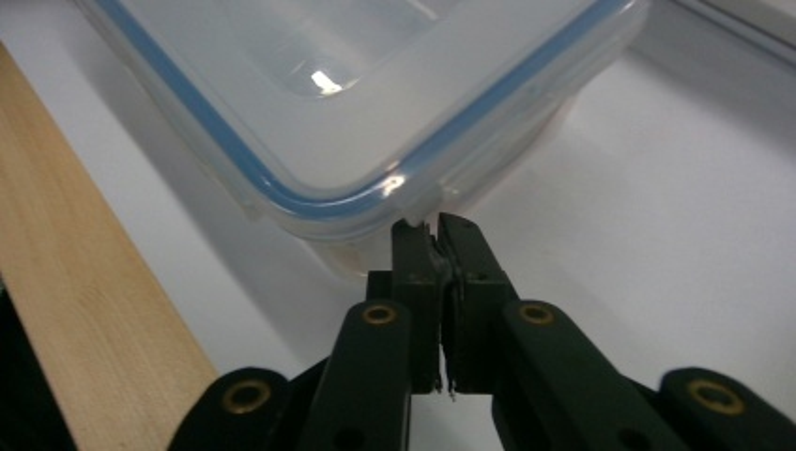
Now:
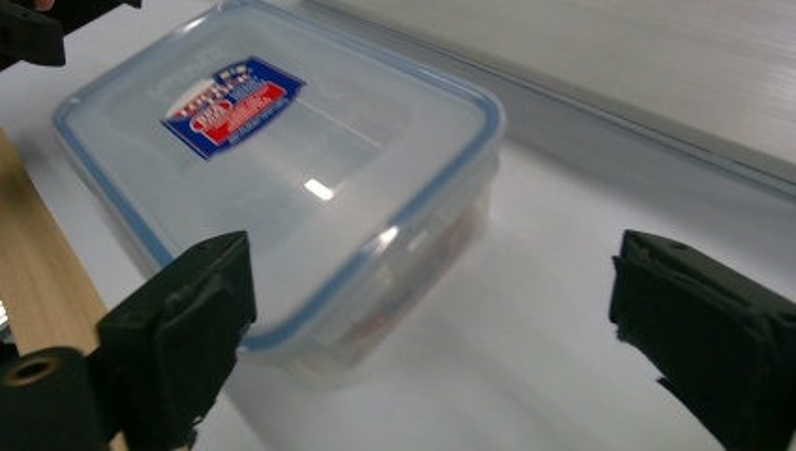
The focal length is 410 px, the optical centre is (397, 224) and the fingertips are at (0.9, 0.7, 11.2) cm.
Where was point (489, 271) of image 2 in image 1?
[559, 176]
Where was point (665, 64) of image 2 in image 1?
out of view
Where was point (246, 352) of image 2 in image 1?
[299, 220]
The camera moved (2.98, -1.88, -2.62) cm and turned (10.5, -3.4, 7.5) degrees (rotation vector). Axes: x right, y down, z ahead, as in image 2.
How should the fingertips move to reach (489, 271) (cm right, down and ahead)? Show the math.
Match in image 1: (559, 176)
Lens distortion: small
Corrected for the turn = (559, 176) rotated by (-10.5, 3.4, -7.5) degrees = (583, 228)
Disparity in x = 583 - 489 = 94 px
Pixels from centre = 583 - 397 = 186 px
Depth = (focal length * move right - pixels from centre * move ahead) / disparity = (410 * 2.98 - 186 * (-2.62)) / 94 = (1221.8 - (-487.32)) / 94 = 1709.12 / 94 = 18.2 cm
Right of the camera = (x - centre x) * depth / focal length = (489 - 397) * 18.2 / 410 = 4.1 cm
Down from the camera = (y - centre y) * depth / focal length = (271 - 224) * 18.2 / 410 = 2.1 cm
From the fingertips = (right, down, depth) - fingertips = (4.1, 2.1, 18.2) - (0.9, 0.7, 11.2) = (3.2, 1.4, 7.0) cm
Would the fingertips close on that exact spot? no
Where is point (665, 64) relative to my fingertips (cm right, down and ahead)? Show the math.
Match in image 1: out of view, so can't triangulate
Depth: about 21.3 cm
Right of the camera: about 14.1 cm
Down from the camera: about -8.4 cm
From the fingertips = (right, down, depth) - fingertips = (14.1, -8.4, 21.3) - (0.9, 0.7, 11.2) = (13.2, -9.1, 10.1) cm
Would the fingertips close on that exact spot? no
